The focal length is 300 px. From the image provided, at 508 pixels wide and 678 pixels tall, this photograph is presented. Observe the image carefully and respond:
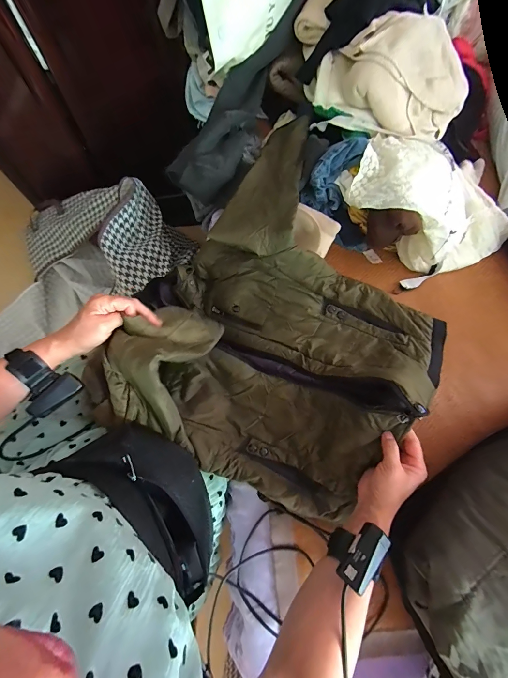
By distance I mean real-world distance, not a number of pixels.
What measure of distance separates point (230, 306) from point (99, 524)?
1.542ft

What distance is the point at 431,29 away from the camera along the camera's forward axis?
649 millimetres

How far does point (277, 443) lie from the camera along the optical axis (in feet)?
1.761

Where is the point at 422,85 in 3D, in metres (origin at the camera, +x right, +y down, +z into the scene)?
(0.355, -0.532, 0.627)

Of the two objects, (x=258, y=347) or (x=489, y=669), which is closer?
(x=489, y=669)

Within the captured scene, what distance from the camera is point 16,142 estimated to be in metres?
1.238

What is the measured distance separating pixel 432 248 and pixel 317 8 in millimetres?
593

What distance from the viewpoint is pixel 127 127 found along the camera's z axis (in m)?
1.077

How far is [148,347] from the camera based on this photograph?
1.397 feet

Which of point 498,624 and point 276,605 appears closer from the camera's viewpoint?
point 498,624

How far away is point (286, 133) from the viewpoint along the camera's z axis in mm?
715

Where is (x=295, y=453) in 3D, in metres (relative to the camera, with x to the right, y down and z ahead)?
(0.073, 0.200, 0.525)

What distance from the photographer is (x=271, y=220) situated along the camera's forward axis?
1.951ft

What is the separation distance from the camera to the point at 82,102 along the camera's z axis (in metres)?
1.000

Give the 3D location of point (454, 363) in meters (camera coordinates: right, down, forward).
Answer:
(0.412, 0.050, 0.609)

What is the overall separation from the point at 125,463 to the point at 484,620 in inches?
17.46

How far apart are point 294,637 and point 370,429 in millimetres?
265

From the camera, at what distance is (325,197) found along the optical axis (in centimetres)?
64.3

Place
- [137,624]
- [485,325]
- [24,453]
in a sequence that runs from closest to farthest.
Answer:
[137,624]
[24,453]
[485,325]

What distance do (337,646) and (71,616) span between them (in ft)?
0.898

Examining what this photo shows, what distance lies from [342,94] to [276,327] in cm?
53.9

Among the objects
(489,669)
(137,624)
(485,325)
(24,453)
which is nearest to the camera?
(137,624)

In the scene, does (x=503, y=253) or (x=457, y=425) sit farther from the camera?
(x=503, y=253)
